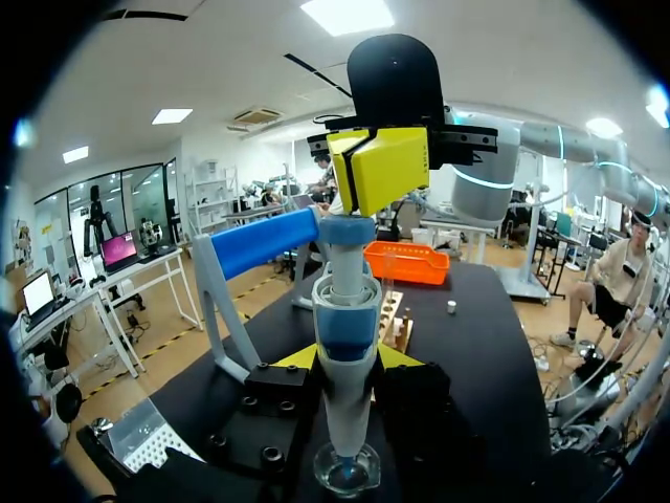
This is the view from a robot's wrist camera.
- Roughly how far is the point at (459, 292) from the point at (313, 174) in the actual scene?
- Straight-line distance, the point at (459, 292) to the point at (313, 174): 620.3 centimeters.
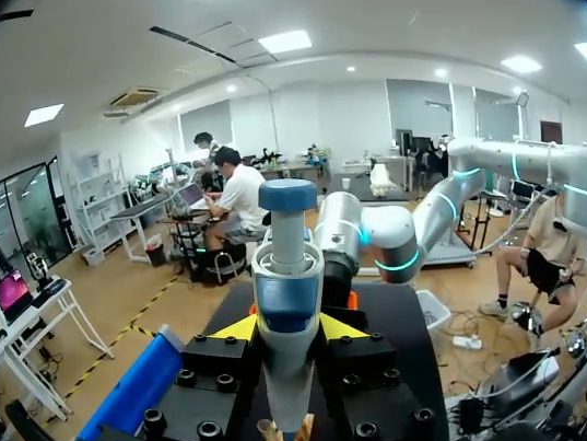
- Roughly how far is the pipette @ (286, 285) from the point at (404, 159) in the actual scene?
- Straight-line distance, the pipette @ (286, 285) to the point at (404, 159): 495.9 centimeters.
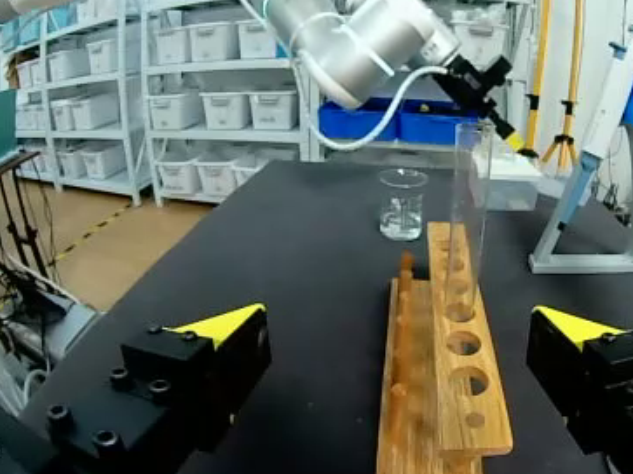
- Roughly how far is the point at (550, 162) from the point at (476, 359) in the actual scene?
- Straight-line distance, the point at (550, 162) to the point at (476, 359): 242.4 centimeters.
